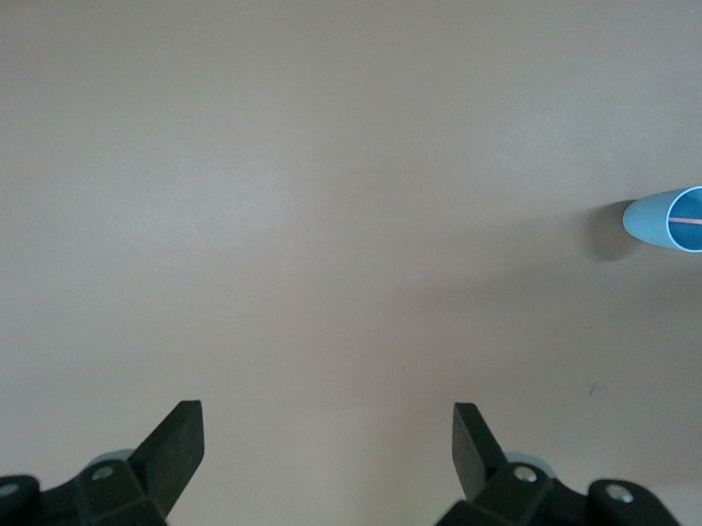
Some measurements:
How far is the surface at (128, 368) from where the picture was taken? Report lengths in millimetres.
631 millimeters
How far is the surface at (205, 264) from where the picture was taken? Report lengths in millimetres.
610 millimeters
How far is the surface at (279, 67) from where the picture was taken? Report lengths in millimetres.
574 millimeters
